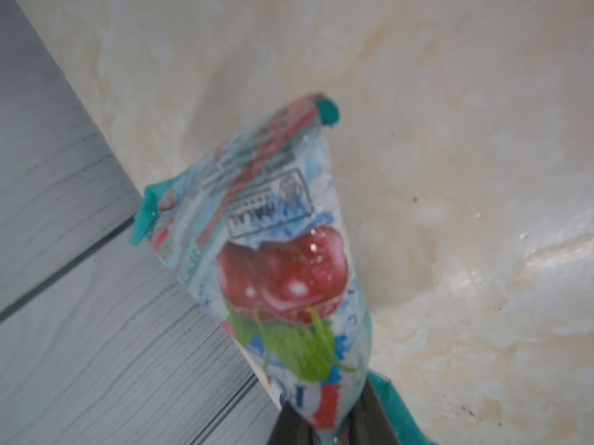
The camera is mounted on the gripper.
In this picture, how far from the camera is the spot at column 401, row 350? 0.165 m
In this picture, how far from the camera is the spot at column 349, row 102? 0.133 m
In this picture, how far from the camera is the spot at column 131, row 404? 0.246 m
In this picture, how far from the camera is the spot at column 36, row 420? 0.208 m
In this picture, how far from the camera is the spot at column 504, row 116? 0.103 m
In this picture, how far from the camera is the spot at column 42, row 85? 0.282 m
